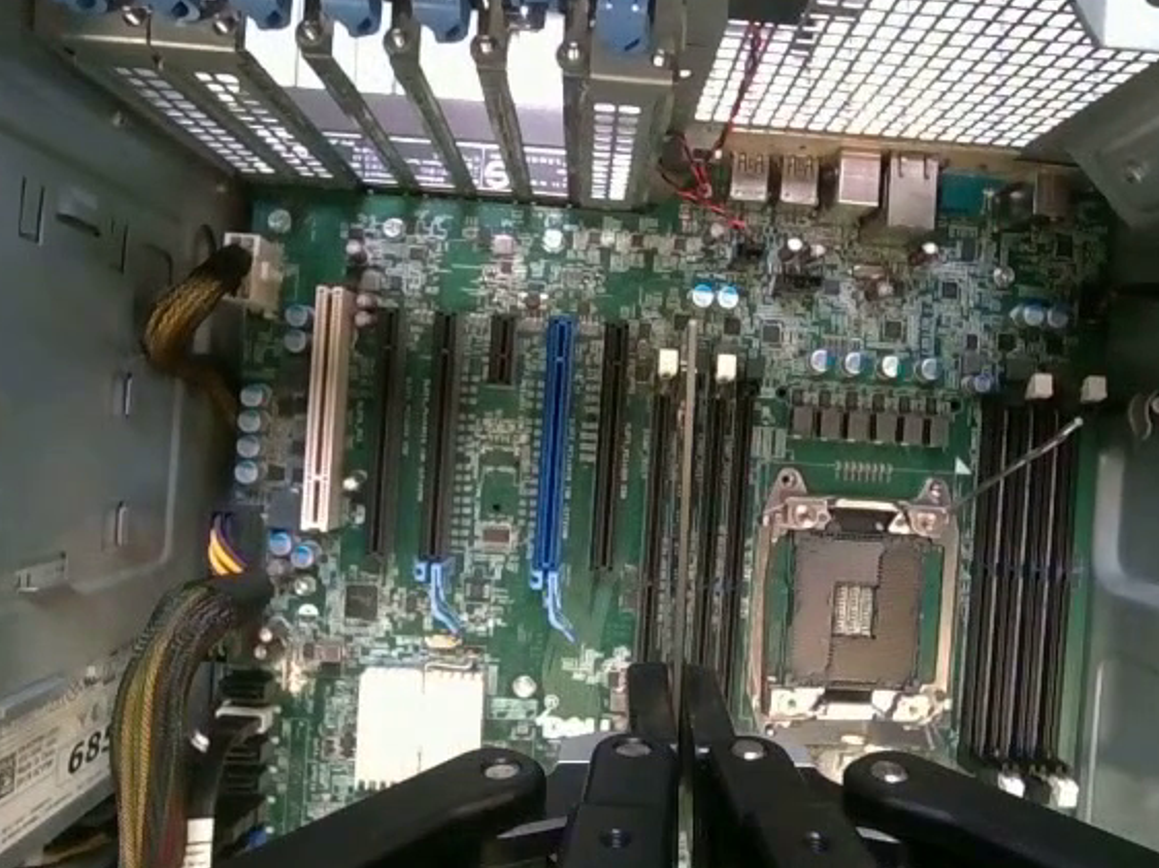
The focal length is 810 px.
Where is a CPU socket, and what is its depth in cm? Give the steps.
Location: (861, 605)
Edges: (847, 722), (858, 497)
Apparent size = sqrt((858 - 847)^2 + (722 - 497)^2) = 225 px
Actual size: about 8.4 cm
Depth = focal length * actual size / apparent size = 810 * 8.4 / 225 = 30.2 cm
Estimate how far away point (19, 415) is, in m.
0.19
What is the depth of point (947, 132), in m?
0.26
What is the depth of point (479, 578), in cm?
29.9
